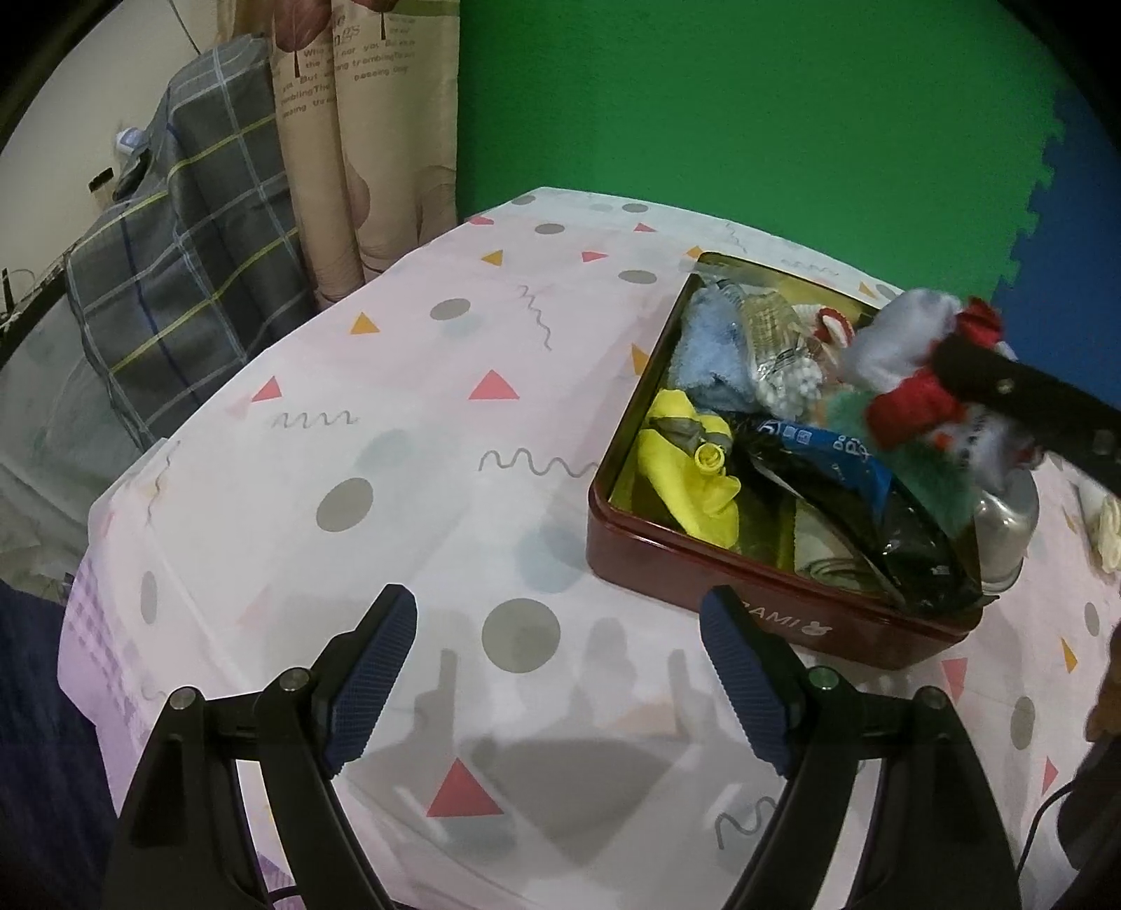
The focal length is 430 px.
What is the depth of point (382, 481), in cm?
20.7
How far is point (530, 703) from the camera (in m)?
0.148
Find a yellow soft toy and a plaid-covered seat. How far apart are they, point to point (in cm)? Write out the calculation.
Yellow soft toy: at (683, 446), depth ~ 17.7 cm
Plaid-covered seat: at (216, 308), depth ~ 43.8 cm
Difference in the image plane ~ 58.8 cm
Depth difference = 43.8 - 17.7 = 26.1 cm
Total distance = sqrt(difference in the image plane**2 + depth difference**2) = sqrt(58.8**2 + 26.1**2) = 64.3 cm
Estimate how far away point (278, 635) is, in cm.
15.7
